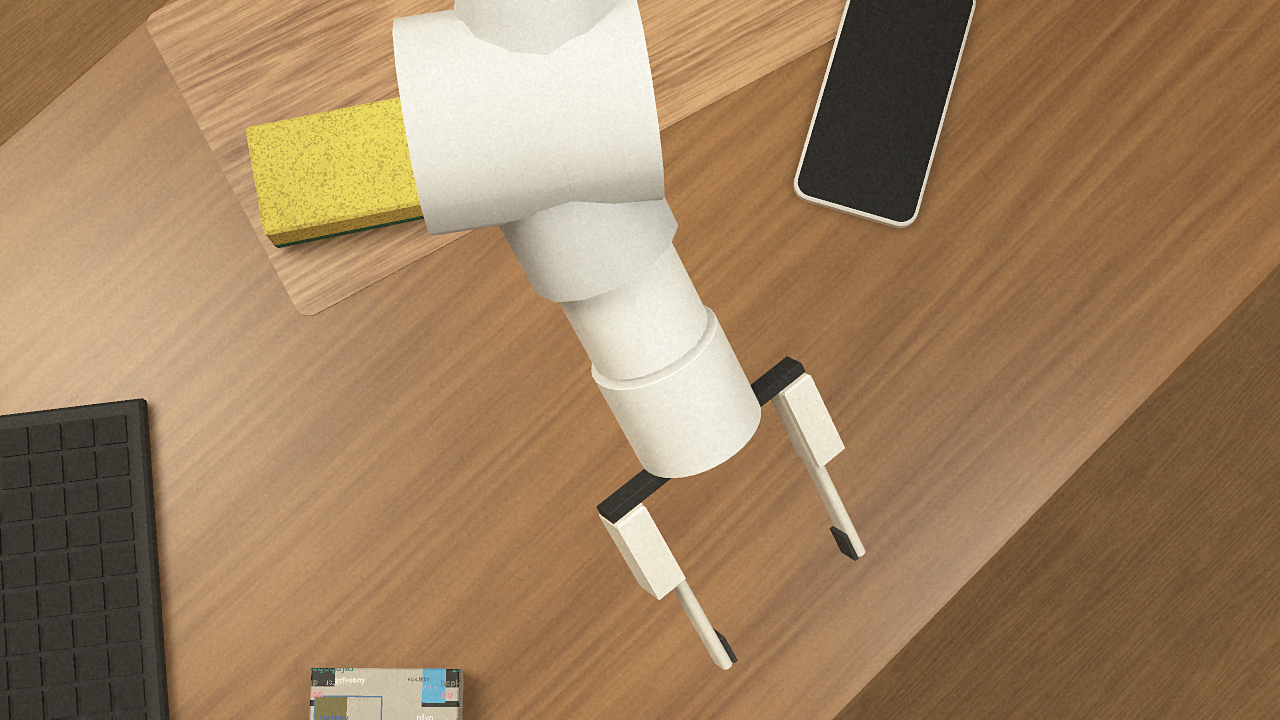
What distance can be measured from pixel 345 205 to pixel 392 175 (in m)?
0.033

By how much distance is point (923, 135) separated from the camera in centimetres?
102.9

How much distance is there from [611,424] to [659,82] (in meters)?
0.215

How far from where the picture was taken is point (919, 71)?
1.037 meters

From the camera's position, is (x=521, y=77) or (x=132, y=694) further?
(x=132, y=694)

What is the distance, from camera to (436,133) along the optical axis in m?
0.622

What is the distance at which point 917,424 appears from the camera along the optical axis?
3.296ft

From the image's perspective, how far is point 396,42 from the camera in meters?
0.631

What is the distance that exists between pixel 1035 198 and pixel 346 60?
43.1 centimetres

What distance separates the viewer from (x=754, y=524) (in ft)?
3.257

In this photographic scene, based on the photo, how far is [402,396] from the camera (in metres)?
1.006

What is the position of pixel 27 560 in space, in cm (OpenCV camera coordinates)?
(-35.1, 11.5, 96.9)

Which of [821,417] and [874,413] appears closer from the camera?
[821,417]

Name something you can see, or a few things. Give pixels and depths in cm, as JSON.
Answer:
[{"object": "sponge", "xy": [333, 173], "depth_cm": 99.7}]

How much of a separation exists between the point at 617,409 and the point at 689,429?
1.27 inches

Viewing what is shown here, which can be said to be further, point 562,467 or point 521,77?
point 562,467

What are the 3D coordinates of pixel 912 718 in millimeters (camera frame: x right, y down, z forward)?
(260, 342, 1613)

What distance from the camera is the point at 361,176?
997 millimetres
